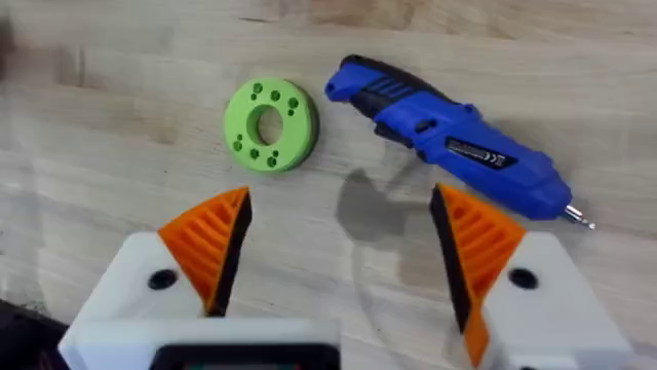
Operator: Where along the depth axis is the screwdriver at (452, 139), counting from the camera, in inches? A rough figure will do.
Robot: 11
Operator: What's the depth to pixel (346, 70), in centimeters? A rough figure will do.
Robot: 30
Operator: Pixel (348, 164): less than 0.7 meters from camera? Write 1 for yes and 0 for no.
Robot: 1
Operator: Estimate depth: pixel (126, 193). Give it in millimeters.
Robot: 423
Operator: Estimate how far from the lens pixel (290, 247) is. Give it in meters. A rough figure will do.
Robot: 0.37
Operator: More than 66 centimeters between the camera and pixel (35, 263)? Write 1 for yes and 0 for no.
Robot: 0
